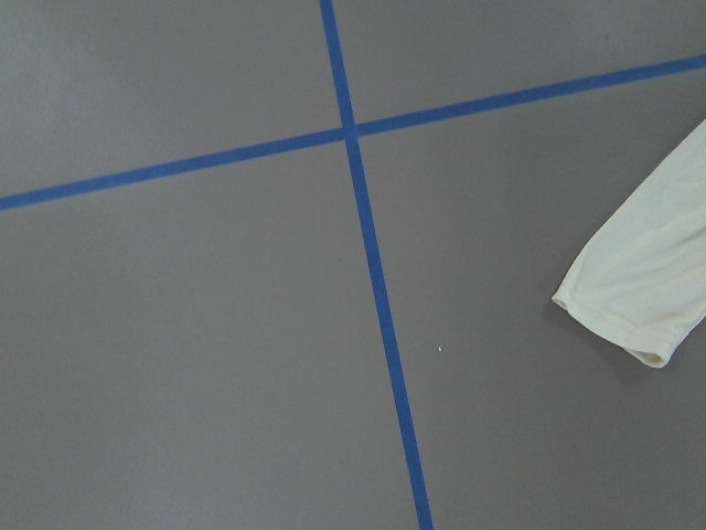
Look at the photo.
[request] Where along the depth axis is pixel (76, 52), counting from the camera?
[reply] About 0.405 meters from the camera.
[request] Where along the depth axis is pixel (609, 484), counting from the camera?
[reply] About 0.373 meters from the camera.
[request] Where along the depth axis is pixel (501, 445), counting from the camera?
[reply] About 0.377 meters from the camera.
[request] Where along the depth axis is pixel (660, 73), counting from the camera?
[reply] About 0.386 meters from the camera.
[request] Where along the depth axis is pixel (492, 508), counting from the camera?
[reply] About 0.375 meters from the camera.
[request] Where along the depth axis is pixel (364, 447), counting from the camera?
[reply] About 0.381 meters from the camera.
